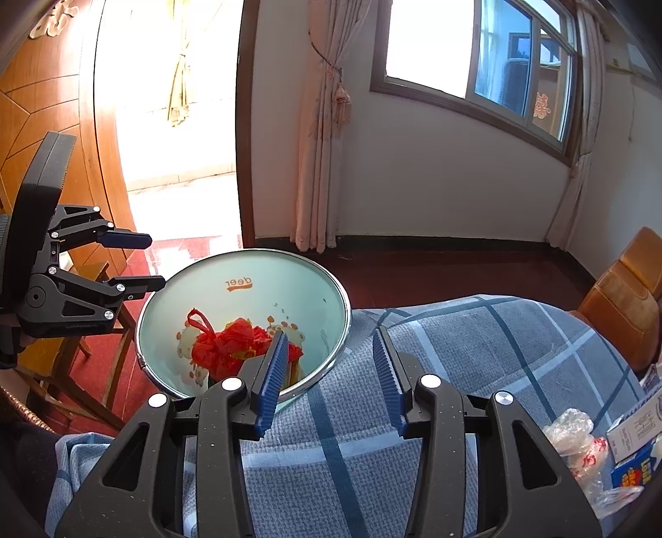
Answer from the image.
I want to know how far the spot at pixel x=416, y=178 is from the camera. 1227 mm from the camera.
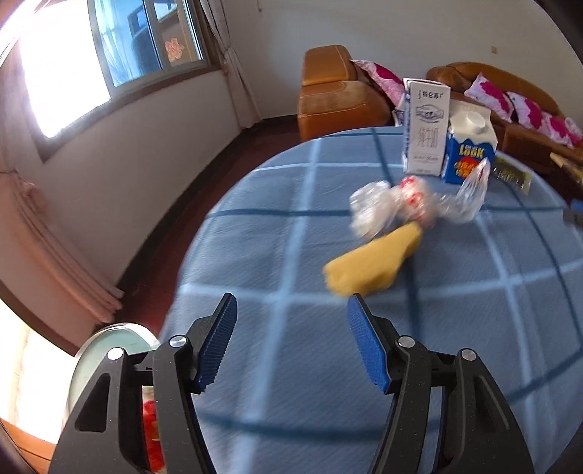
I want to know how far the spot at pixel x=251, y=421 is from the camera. 109 mm from the camera.
